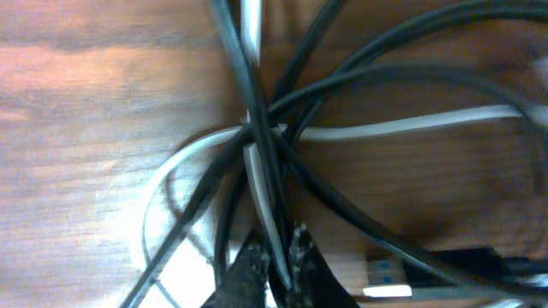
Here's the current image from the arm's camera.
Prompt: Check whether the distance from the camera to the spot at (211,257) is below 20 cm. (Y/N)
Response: Y.

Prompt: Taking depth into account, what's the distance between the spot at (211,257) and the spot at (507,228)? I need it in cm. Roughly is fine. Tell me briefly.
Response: About 11 cm, straight-line.

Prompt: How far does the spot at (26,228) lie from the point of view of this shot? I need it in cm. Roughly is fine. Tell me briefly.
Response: Maybe 10 cm.

